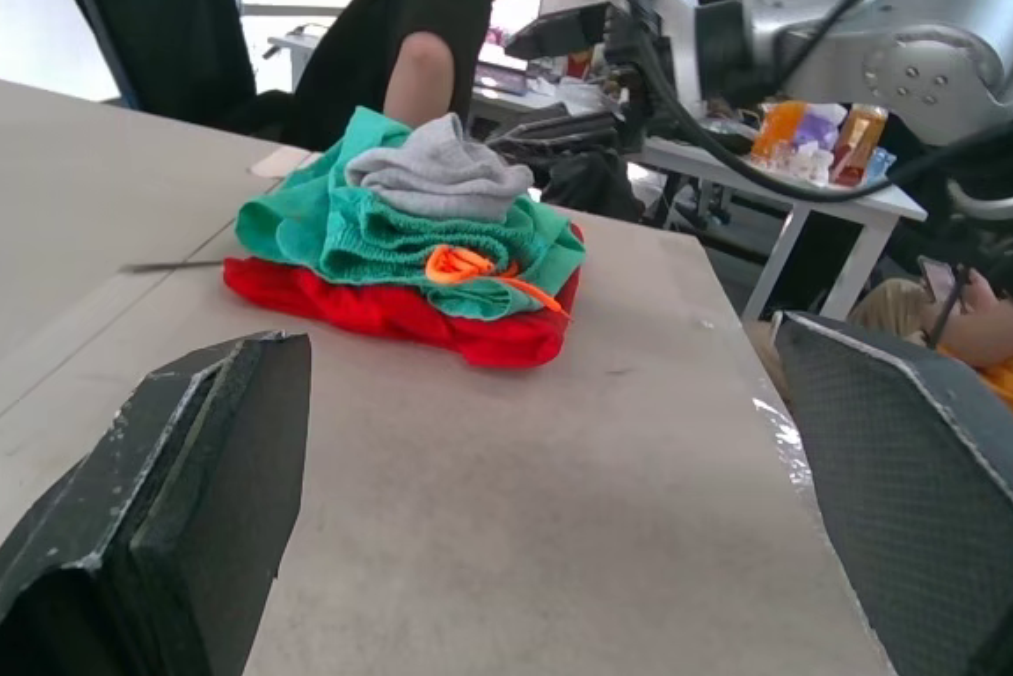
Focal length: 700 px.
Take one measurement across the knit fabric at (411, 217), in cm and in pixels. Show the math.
Physical size ≈ 19.2 cm
Edge pixels: (291, 176), (572, 274)
Apparent size = √((572 - 291)² + (274 - 176)²) = 298 px
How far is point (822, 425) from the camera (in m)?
0.09
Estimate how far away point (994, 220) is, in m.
0.32
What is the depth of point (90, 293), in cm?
36.3
